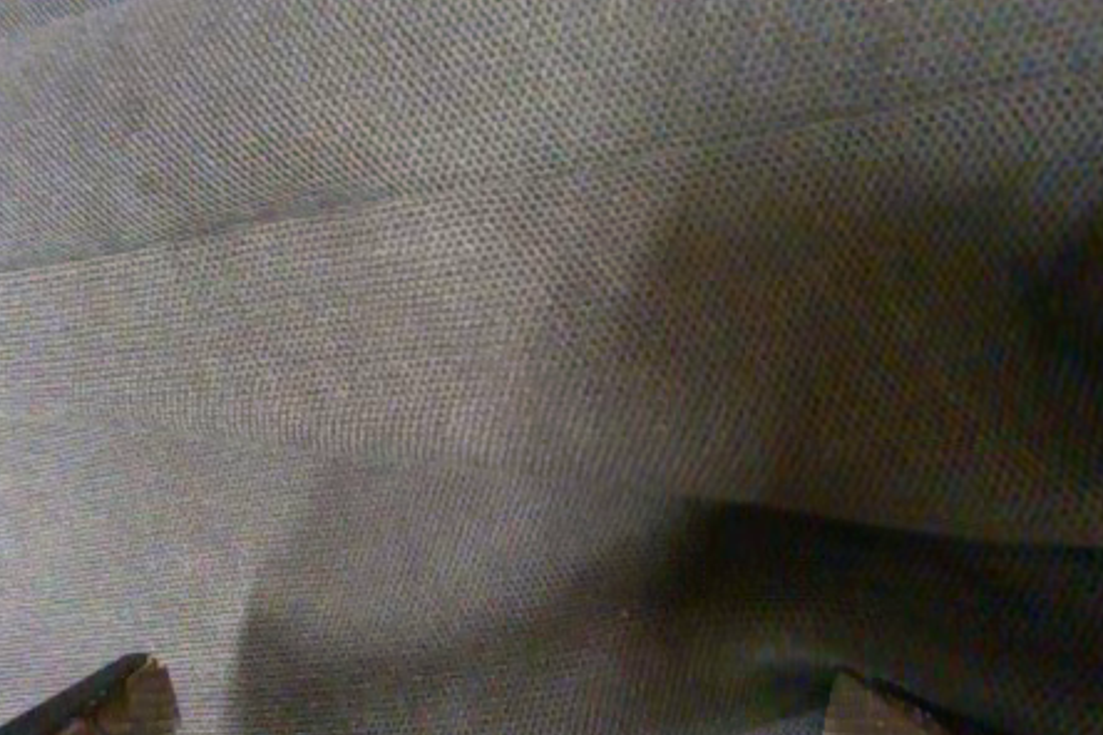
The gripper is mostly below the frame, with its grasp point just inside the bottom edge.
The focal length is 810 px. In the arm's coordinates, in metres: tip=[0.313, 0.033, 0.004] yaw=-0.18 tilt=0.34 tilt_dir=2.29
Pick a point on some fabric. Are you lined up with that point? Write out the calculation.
Fabric: at (475, 348)
Going straight down, the gripper lands at: (522, 651)
Error right in the picture ≈ -0.005 m
Error up in the picture ≈ 0.041 m
Picture right, in the arm's axes = (cos(yaw), sin(yaw)) = (cos(-0.18), sin(-0.18)) = (0.984, -0.179)
Picture up, in the arm's axes = (-sin(yaw), cos(yaw)) = (0.179, 0.984)
Move = error right × picture right + error up × picture up = -0.005 × (0.984, -0.179) + 0.041 × (0.179, 0.984) = (0.002, 0.041) m
New position = tip + move = (0.313, 0.033) + (0.002, 0.041) = (0.315, 0.074) m
Length of the move = √(0.002² + 0.041²) = 0.041 m
Lined up (within 0.02 m)? 0.041 ≥ 0.02, so no
